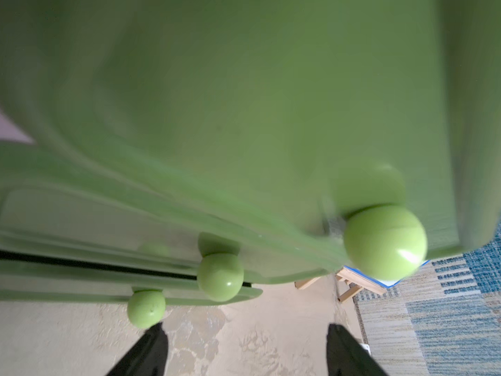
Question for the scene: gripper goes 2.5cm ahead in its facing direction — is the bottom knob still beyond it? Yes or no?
yes

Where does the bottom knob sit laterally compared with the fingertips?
6.3cm left

